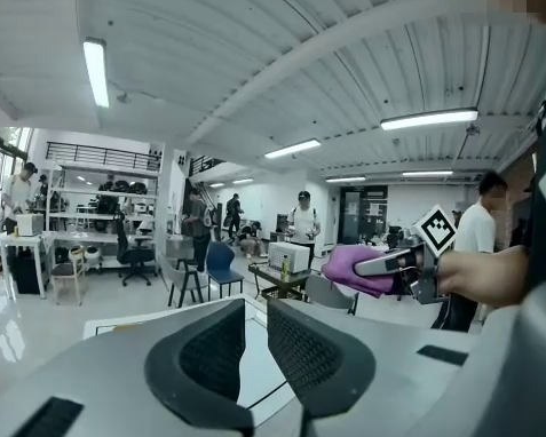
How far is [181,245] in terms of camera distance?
378.0cm

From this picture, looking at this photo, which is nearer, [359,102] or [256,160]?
[359,102]

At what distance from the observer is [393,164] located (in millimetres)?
4434

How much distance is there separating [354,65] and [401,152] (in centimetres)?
313.3

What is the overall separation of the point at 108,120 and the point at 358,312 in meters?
5.914

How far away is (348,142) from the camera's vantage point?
358.9 cm

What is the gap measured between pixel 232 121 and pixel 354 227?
481.3 centimetres

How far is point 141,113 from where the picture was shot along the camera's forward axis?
2.416 meters

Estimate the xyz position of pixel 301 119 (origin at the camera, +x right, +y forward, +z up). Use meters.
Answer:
(0.552, 2.923, 1.815)

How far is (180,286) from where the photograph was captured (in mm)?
1647

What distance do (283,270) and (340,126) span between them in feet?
9.332

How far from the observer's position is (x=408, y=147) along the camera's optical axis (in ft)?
10.870

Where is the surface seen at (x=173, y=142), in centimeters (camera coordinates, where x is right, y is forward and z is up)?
(-229.7, 344.7, 179.3)

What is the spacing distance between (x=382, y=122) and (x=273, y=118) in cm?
184.9

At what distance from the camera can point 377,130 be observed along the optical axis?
2909 mm

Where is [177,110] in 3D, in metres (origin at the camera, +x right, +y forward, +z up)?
(-1.657, 2.502, 1.944)

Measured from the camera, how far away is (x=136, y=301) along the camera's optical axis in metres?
1.845

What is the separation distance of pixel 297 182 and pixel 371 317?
13.582 ft

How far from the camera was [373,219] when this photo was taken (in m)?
5.239

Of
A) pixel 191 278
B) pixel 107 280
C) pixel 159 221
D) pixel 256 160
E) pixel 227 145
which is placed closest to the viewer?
pixel 191 278

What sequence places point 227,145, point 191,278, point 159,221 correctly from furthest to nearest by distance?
point 227,145
point 159,221
point 191,278

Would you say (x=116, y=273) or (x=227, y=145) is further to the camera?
(x=227, y=145)

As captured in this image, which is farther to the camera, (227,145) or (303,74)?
(227,145)
